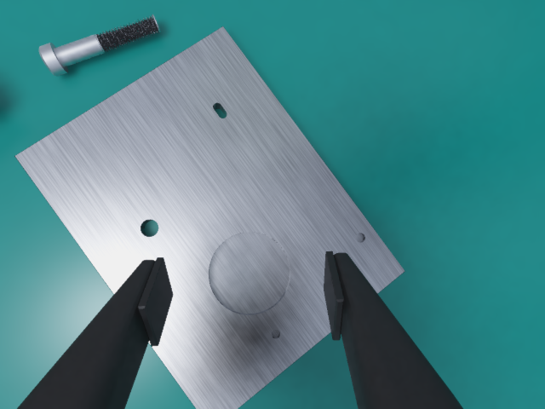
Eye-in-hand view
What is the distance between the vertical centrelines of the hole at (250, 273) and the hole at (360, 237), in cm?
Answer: 6.2
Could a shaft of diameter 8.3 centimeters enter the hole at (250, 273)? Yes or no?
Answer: No.
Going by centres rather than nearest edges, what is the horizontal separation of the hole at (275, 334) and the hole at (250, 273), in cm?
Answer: 3.4
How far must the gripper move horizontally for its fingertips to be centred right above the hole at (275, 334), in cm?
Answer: 4.0
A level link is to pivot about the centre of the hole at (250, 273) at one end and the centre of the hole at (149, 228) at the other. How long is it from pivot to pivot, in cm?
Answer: 5.6
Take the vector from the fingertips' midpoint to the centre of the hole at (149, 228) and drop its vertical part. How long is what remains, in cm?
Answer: 5.1
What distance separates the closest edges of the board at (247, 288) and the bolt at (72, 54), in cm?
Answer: 1.6
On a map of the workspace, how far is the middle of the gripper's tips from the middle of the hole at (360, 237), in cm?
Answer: 6.5
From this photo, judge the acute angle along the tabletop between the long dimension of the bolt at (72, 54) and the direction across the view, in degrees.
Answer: 25
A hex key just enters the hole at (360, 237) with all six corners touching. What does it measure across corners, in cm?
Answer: 0.5
